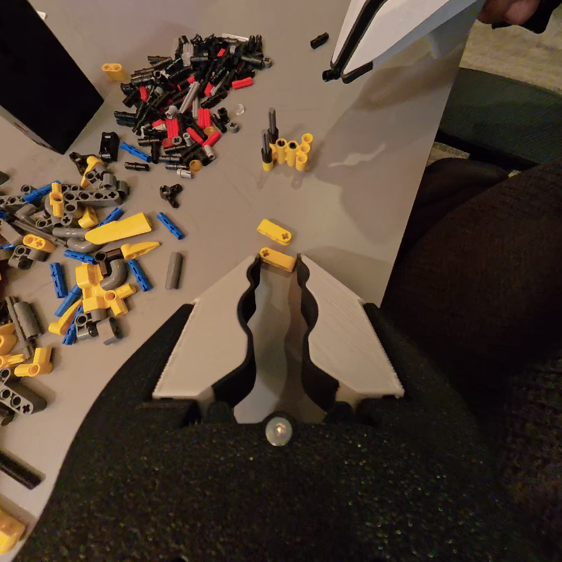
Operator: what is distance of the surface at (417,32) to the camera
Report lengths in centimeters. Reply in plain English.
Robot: Looking through the camera, the surface at (417,32) is about 11.1 cm away.
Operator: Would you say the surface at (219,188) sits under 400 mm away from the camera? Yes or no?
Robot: yes
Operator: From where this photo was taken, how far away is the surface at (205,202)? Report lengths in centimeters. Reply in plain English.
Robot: Looking through the camera, the surface at (205,202) is about 16.7 cm away.
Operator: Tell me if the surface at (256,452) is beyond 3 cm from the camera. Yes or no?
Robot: yes
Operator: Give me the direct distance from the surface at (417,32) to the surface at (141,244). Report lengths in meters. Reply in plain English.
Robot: The Euclidean distance from the surface at (417,32) to the surface at (141,244) measures 0.187 m.
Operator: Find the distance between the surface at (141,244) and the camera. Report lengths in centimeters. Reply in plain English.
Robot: The z-distance from the camera to the surface at (141,244) is 15.6 cm.
